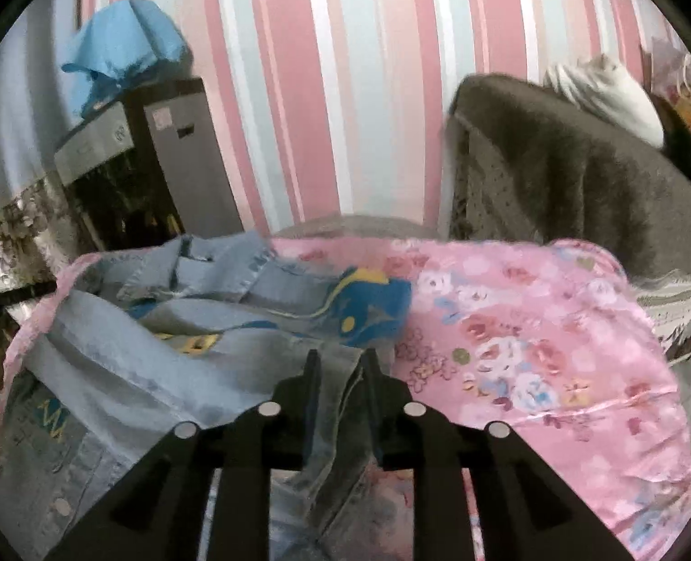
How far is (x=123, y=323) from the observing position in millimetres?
152

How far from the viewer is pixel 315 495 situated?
104mm

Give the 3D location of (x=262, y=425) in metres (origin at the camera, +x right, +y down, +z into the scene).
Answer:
(-0.023, 0.040, 0.068)

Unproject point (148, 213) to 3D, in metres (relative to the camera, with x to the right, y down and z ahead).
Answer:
(-0.459, -0.159, 0.522)

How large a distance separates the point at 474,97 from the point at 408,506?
612mm

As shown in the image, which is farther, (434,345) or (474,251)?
(474,251)

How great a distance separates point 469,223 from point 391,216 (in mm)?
237

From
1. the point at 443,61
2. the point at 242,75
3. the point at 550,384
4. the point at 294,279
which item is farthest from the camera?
the point at 242,75

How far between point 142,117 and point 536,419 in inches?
27.92

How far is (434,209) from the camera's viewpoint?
0.759 m

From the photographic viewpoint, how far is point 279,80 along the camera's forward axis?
0.557 meters

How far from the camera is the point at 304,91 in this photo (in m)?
0.575

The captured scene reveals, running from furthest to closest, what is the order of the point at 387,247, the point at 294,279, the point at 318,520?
the point at 387,247
the point at 294,279
the point at 318,520

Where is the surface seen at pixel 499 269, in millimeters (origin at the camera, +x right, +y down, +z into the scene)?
(151, -11, 245)

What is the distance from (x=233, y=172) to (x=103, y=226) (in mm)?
426

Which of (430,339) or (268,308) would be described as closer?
(430,339)

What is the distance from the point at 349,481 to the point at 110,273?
0.372 meters

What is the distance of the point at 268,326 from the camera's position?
18.5cm

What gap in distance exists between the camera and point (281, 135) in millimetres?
662

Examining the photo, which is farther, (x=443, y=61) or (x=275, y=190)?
(x=275, y=190)

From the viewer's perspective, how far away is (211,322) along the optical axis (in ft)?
0.634

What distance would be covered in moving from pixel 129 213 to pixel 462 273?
71.5 cm

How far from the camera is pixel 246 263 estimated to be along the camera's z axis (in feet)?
0.877
